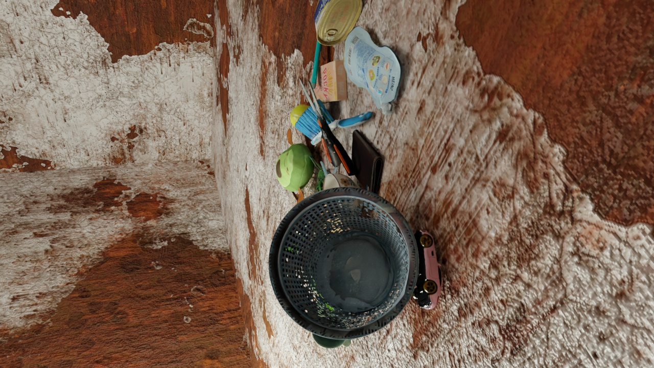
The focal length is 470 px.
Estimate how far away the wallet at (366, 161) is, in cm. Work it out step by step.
Edge pixels: (361, 132), (361, 187)
Real span across the view ≈ 11.0 cm
Apparent span = 187 − 132 = 55 px
Depth = focal length × real span ÷ apparent span = 470 × 11.0 ÷ 55 = 94.0 cm
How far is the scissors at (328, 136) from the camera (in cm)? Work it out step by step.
Edge pixels: (298, 79), (350, 175)
Real span across the view ≈ 22.4 cm
Apparent span = √((350 − 298)² + (175 − 79)²) = 109 px
Depth = focal length × real span ÷ apparent span = 470 × 22.4 ÷ 109 = 96.6 cm
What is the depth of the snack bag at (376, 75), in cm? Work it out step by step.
Edge pixels: (345, 40), (397, 93)
Real span across the view ≈ 13.2 cm
Apparent span = √((397 − 345)² + (93 − 40)²) = 74 px
Depth = focal length × real span ÷ apparent span = 470 × 13.2 ÷ 74 = 83.8 cm
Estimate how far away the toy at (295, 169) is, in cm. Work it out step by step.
Edge pixels: (302, 143), (297, 202)
Real span across the view ≈ 16.1 cm
Apparent span = √((302 − 297)² + (202 − 143)²) = 59 px
Depth = focal length × real span ÷ apparent span = 470 × 16.1 ÷ 59 = 128.3 cm
